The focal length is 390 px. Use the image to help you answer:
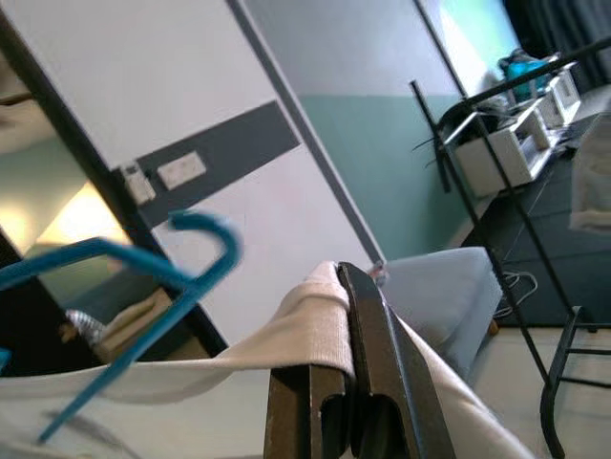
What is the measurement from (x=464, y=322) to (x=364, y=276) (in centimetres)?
112.0

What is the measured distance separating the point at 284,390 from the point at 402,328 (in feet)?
0.093

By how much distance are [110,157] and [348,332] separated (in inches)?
47.38

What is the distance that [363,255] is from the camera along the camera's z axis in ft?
5.290

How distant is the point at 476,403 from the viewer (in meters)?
0.092

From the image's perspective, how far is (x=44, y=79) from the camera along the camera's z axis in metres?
1.046

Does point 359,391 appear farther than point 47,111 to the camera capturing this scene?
No

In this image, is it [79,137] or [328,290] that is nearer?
[328,290]

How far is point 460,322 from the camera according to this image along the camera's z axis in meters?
1.080

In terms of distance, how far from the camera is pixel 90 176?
1110 millimetres

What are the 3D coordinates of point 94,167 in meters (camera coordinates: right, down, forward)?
(-0.607, -0.166, 1.101)

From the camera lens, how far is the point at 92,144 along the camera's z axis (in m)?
1.092

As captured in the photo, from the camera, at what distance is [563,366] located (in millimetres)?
1003

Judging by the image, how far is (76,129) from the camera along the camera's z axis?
1.080 m

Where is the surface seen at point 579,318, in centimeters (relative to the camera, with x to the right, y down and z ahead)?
(80.5, 27.4, 113.1)

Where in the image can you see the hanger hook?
(227, 251)
